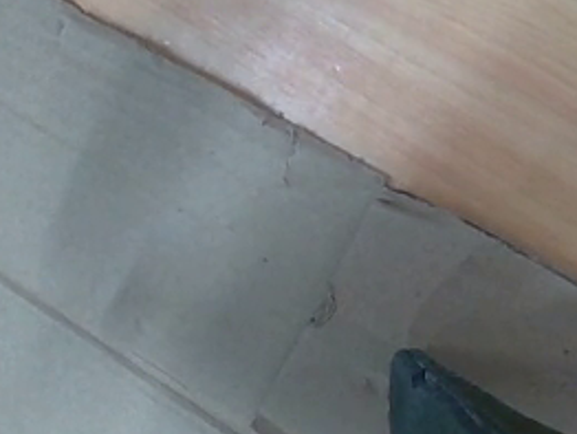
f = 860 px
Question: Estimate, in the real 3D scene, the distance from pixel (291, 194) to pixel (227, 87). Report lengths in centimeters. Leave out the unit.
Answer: 2.3

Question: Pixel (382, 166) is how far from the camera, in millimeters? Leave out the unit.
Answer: 153

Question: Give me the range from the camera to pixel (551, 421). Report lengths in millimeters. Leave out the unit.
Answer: 151

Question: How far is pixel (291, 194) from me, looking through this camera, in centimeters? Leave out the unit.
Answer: 15.8

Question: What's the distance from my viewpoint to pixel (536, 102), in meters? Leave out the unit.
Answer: 0.144

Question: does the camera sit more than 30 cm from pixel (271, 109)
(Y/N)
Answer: N.

